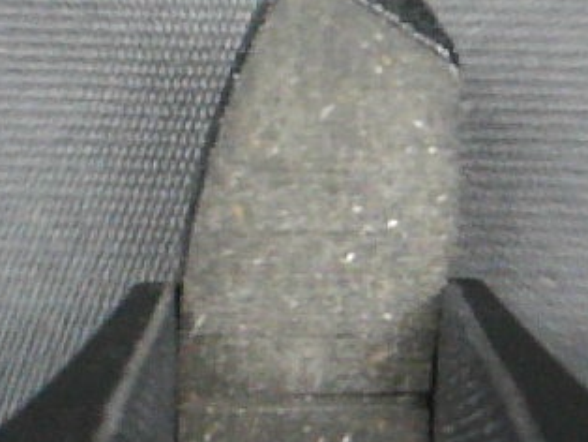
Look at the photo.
the point at (115, 190) depth from viewpoint:
166 mm
the point at (583, 251) depth estimate:
157 mm
farther from camera (the point at (120, 49) vs the point at (193, 306)):
the point at (120, 49)
far object the point at (429, 366) vs the point at (40, 176):
the point at (40, 176)
3D distance between the point at (120, 49) and the point at (583, 251):
87 mm
the point at (534, 0) distance to camera:
151 mm
